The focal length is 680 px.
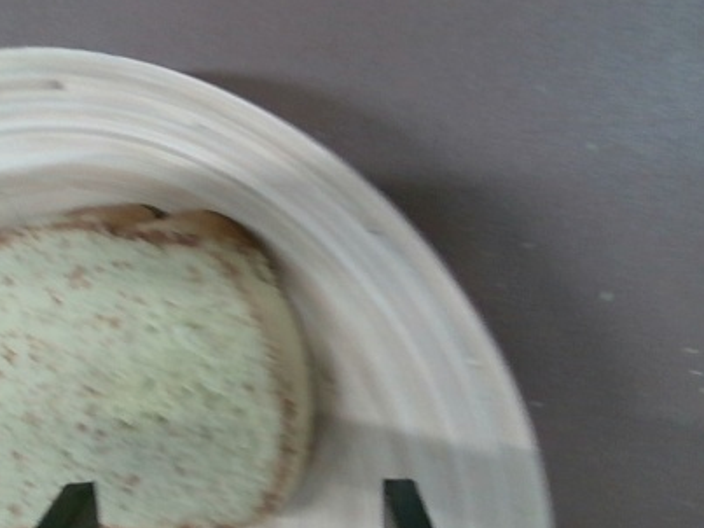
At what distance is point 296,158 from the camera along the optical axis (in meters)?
0.194

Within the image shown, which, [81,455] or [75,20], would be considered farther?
[75,20]

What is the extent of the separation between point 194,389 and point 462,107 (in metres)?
0.118

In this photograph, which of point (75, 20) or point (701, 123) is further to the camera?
point (75, 20)

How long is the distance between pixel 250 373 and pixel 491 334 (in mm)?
78

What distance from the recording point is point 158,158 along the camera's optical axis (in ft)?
0.665

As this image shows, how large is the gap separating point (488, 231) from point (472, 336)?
3.9 centimetres

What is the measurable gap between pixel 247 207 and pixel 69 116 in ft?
0.210

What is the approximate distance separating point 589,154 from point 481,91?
37mm

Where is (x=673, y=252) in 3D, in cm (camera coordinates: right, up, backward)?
(9.3, 0.3, -20.6)

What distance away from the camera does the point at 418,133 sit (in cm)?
21.5

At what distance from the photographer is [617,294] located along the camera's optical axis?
0.210 meters

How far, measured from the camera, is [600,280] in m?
0.211

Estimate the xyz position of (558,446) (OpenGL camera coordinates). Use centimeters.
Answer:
(6.4, -5.8, -22.0)

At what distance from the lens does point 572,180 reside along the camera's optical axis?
20.8cm

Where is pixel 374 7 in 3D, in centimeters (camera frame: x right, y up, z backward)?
(0.7, 8.0, -21.2)

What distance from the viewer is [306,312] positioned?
20.4 centimetres

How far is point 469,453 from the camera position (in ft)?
0.650

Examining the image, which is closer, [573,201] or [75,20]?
[573,201]

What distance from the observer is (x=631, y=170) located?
20.5 centimetres

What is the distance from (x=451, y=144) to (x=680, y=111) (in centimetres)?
6.4
